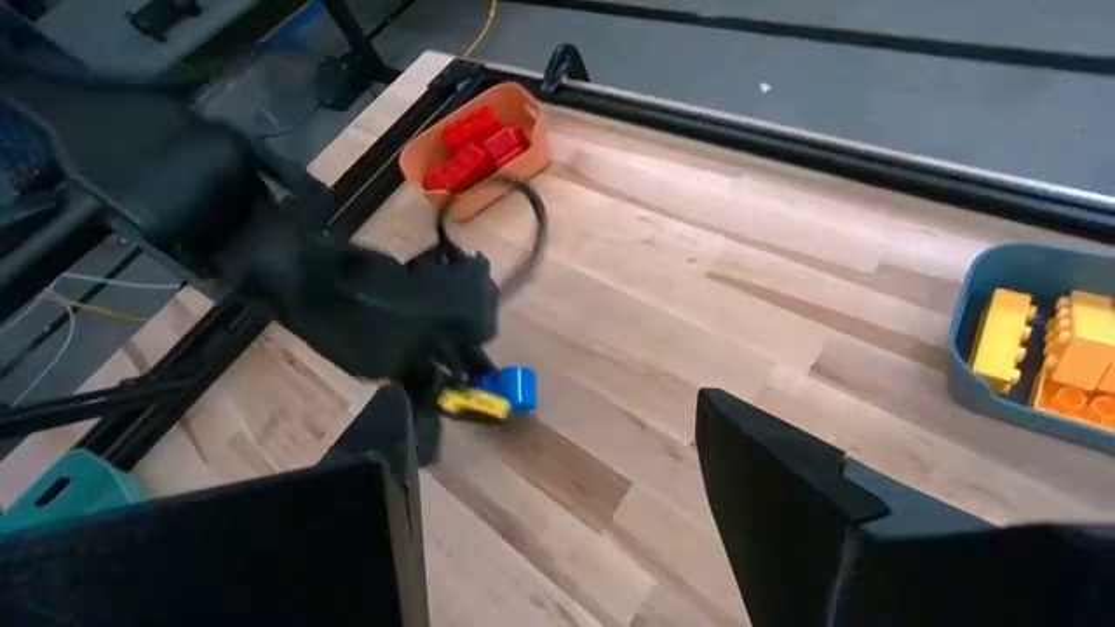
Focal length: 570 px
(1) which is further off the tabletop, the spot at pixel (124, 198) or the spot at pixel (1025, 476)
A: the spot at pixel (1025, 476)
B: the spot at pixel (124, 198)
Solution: B: the spot at pixel (124, 198)
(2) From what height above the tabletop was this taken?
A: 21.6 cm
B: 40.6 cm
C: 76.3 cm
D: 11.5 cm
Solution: B: 40.6 cm
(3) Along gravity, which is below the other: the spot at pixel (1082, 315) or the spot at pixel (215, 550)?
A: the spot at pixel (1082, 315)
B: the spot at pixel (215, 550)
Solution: A: the spot at pixel (1082, 315)
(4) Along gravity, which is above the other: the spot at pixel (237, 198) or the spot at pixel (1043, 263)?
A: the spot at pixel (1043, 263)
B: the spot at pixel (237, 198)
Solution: B: the spot at pixel (237, 198)
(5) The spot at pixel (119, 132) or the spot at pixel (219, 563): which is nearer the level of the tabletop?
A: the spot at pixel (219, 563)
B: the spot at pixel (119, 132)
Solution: B: the spot at pixel (119, 132)
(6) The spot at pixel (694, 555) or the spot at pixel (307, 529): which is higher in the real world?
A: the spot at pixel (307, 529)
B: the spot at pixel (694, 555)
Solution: A: the spot at pixel (307, 529)
